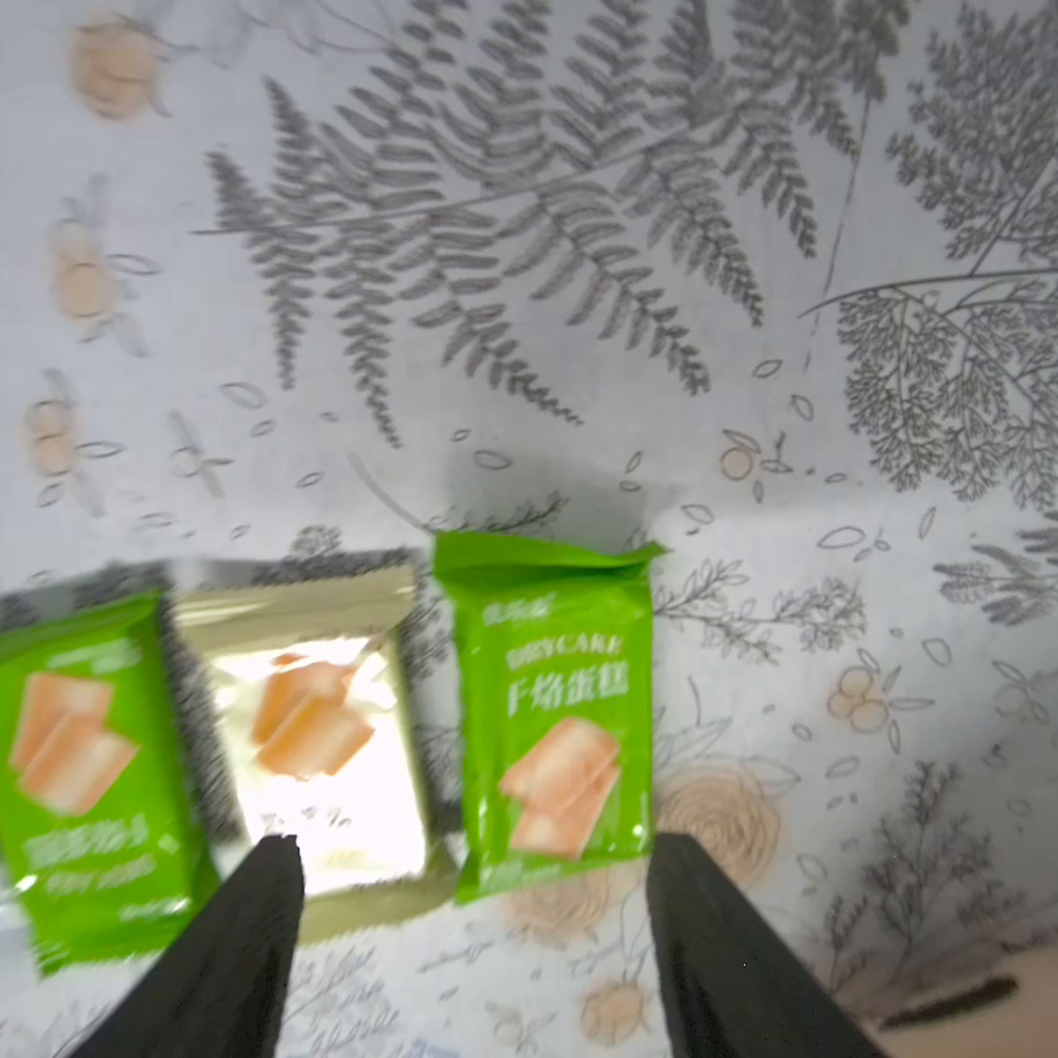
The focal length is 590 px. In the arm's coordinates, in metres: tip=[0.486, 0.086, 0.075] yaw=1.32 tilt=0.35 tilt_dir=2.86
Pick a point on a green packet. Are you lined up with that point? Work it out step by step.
Green packet: at (555, 716)
Going straight down, the gripper lands at: (476, 751)
Offset right in the picture ≈ 0.018 m
Offset up in the picture ≈ 0.007 m
Picture right, in the arm's axes = (cos(yaw), sin(yaw)) = (cos(1.32), sin(1.32)) = (0.248, 0.969)
Picture up, in the arm's axes = (-sin(yaw), cos(yaw)) = (-0.969, 0.248)
Move = offset right × picture right + offset up × picture up = 0.018 × (0.248, 0.969) + 0.007 × (-0.969, 0.248) = (-0.002, 0.019) m
Goal = tip + move = (0.486, 0.086) + (-0.002, 0.019) = (0.484, 0.105) m
Distance to move = √((-0.002)² + 0.019²) = 0.019 m
Lined up (within 0.02 m)? 0.019 < 0.02, so yes
